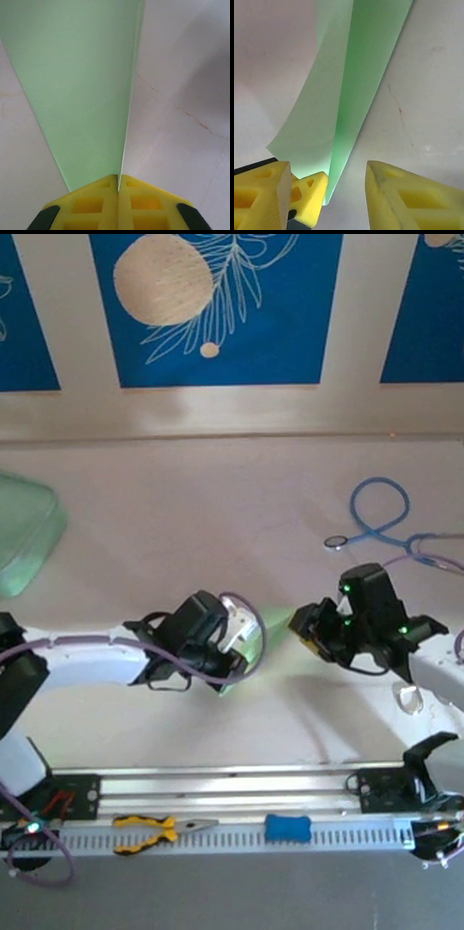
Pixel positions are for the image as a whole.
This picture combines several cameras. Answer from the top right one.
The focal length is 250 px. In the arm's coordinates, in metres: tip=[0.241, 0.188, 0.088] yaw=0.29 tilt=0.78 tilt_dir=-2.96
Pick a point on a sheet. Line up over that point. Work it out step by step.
Sheet: pixel (358, 58)
Where the gripper would land: (424, 105)
Gap right in the image ~ -0.049 m
Gap up in the image ~ 0.018 m
Image right, in the arm's axes = (cos(yaw), sin(yaw)) = (cos(0.29), sin(0.29)) = (0.958, 0.286)
Image up, in the arm's axes = (-sin(yaw), cos(yaw)) = (-0.286, 0.958)
Move = gap right * image right + gap up * image up = -0.049 * (0.958, 0.286) + 0.018 * (-0.286, 0.958) = (-0.052, 0.003) m
Target = tip + move = (0.241, 0.188) + (-0.052, 0.003) = (0.189, 0.191) m
Distance to move = sqrt((-0.052)**2 + 0.003**2) = 0.052 m
Lined up already (within 0.02 m)? 0.052 >= 0.02, so no
